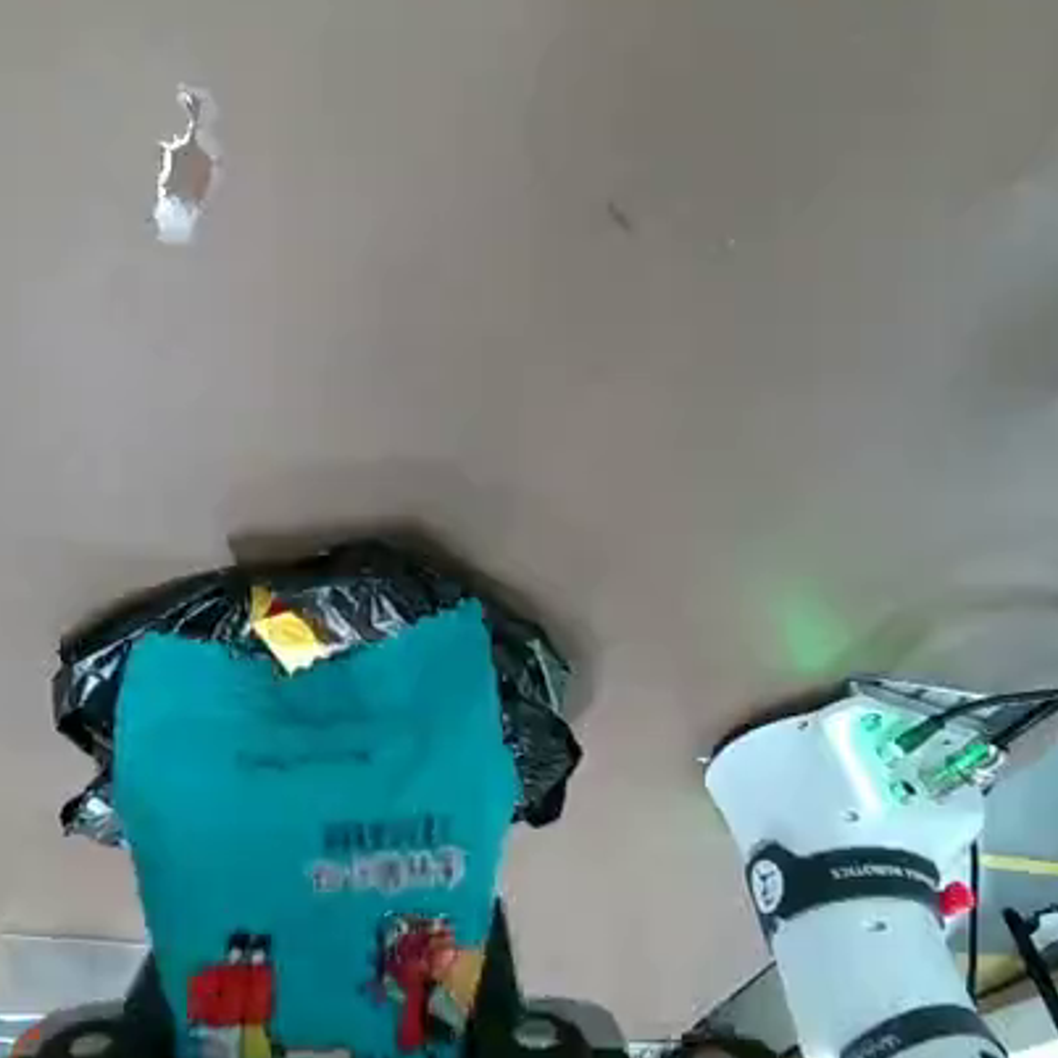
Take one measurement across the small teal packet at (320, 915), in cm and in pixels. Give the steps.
Real size ≈ 4.0 cm
Opposite edges: (152, 934), (492, 897)
Size in pixels = √((492 - 152)² + (934 - 897)²) = 342 px
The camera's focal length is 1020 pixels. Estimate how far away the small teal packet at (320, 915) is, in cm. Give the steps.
Distance from the camera = focal length × real size / size in pixels = 1020 × 4.0 / 342 = 11.9 cm
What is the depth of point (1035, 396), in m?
0.560
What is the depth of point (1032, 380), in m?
0.553
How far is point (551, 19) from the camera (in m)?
0.419
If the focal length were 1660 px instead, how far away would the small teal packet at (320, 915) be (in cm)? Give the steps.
Distance from the camera = focal length × real size / size in pixels = 1660 × 4.0 / 342 = 19.4 cm
